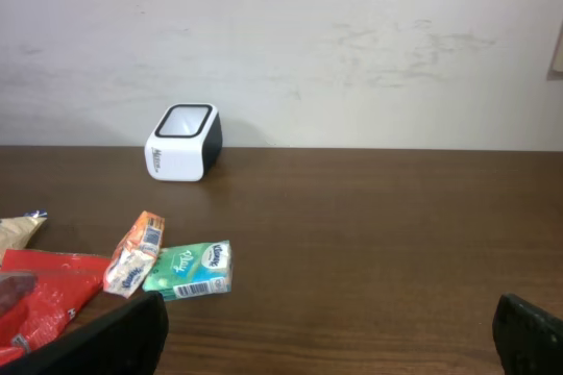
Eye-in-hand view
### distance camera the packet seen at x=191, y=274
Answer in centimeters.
The distance from the camera to the packet seen at x=191, y=274 is 31.1 cm.

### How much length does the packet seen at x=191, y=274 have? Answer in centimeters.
The overall length of the packet seen at x=191, y=274 works out to 7.5 cm.

